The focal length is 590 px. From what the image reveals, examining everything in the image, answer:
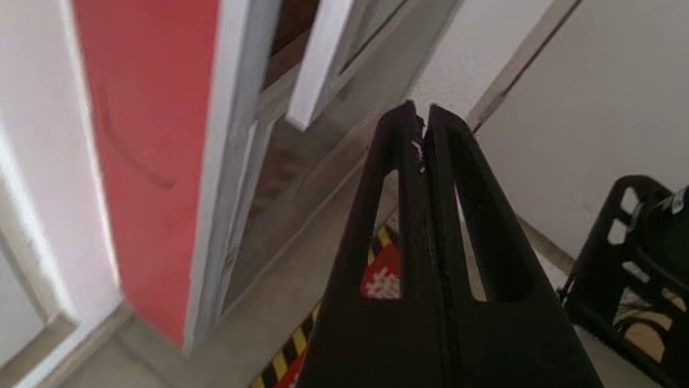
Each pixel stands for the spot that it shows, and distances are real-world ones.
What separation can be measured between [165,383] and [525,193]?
0.880m

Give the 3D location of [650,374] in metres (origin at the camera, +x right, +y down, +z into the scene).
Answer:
(0.277, 0.163, 0.530)

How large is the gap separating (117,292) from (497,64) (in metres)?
0.794

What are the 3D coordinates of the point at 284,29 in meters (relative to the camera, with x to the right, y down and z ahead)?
(-0.045, -0.123, 0.431)

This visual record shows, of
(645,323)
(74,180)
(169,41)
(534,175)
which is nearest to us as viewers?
(169,41)

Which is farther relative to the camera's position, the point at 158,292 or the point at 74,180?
the point at 158,292

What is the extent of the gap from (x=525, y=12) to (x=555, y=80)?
0.157m

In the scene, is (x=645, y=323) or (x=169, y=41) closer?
(x=169, y=41)

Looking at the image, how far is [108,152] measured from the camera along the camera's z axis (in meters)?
0.646

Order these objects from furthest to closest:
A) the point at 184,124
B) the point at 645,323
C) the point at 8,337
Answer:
the point at 8,337 > the point at 645,323 > the point at 184,124

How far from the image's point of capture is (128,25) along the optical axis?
1.490 feet

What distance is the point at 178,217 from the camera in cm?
65.3

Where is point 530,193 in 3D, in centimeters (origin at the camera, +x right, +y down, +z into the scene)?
(42.4, -0.3, 132.9)

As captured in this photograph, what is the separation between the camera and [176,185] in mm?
600

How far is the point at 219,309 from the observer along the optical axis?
1.015 metres

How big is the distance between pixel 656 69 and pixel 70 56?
891mm

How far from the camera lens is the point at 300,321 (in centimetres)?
139.2

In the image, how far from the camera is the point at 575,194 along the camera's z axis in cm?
126.0

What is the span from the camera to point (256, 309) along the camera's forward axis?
1369 mm

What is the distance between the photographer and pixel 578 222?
1.323 m

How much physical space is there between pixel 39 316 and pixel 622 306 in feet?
2.698

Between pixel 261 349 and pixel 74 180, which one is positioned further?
pixel 261 349

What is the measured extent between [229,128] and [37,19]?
0.179 meters
